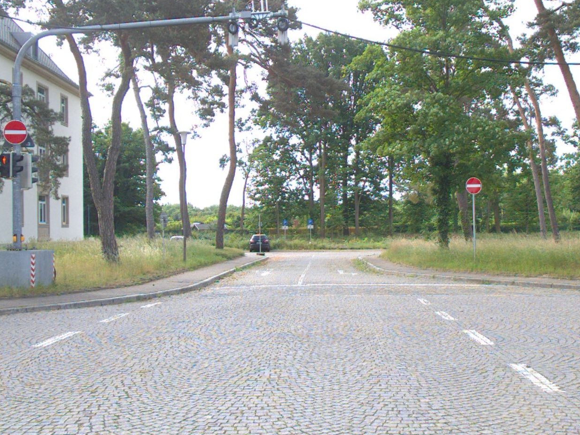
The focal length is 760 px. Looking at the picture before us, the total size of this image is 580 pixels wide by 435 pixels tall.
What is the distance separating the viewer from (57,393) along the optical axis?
24.7 ft

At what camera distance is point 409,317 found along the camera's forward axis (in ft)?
44.4

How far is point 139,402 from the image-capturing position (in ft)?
22.8

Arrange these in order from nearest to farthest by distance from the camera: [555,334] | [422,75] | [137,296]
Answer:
[555,334] < [137,296] < [422,75]

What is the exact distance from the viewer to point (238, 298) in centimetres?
1836

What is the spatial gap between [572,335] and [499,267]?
51.1ft

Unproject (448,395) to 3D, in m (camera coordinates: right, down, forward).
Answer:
(1.48, 1.59, 6.99)

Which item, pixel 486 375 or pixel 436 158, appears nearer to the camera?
pixel 486 375

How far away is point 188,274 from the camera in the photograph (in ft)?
93.5

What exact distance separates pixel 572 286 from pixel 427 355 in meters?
13.9

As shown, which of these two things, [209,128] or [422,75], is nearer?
[422,75]

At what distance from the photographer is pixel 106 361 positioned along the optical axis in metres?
9.36

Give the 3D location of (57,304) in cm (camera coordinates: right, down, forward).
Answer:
(-531, 189, 1756)

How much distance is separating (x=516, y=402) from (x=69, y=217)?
174 ft

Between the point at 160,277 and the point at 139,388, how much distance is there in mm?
18072

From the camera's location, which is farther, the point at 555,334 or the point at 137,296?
the point at 137,296

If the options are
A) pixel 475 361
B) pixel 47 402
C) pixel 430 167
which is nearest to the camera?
pixel 47 402

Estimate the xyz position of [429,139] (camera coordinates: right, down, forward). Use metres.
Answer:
(6.42, -3.42, 34.69)

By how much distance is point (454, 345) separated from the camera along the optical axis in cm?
1001

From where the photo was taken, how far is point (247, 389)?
296 inches

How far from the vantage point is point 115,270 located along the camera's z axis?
24.8m

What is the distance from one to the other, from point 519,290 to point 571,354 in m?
11.3

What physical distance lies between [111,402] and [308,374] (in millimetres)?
2129
